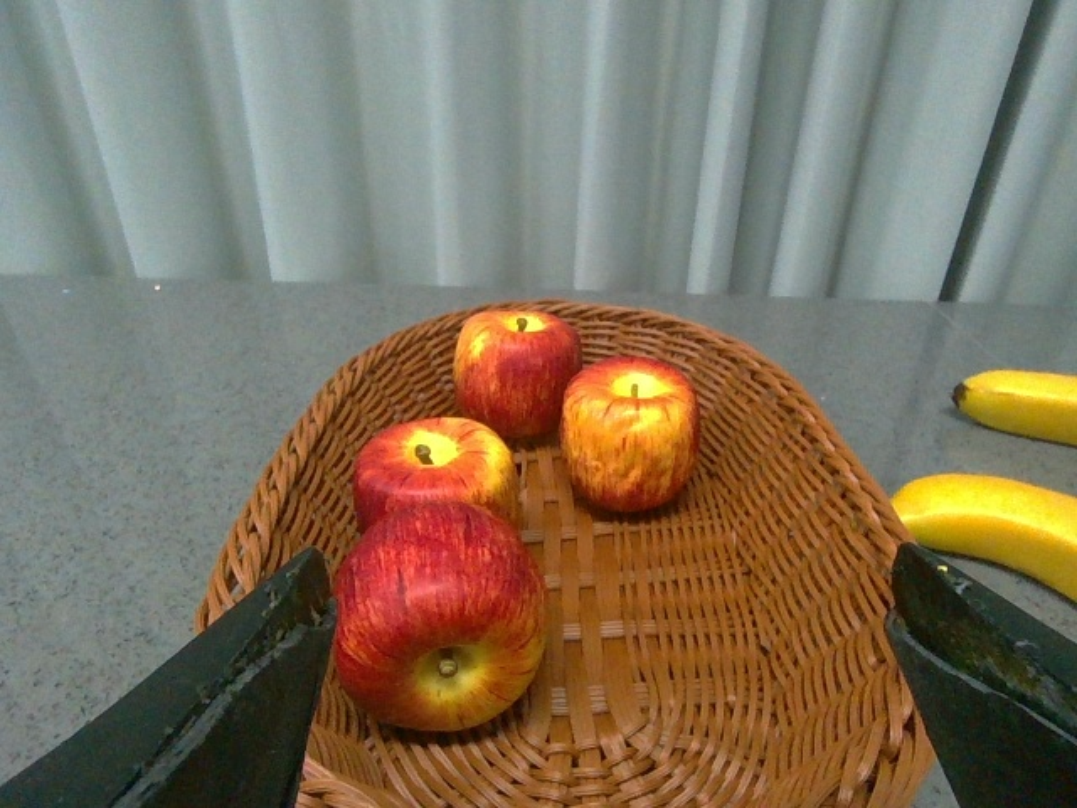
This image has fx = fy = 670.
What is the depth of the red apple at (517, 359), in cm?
36.4
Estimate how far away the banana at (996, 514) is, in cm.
32.7
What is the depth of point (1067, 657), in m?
0.073
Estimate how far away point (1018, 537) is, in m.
0.305
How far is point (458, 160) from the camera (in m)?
0.596
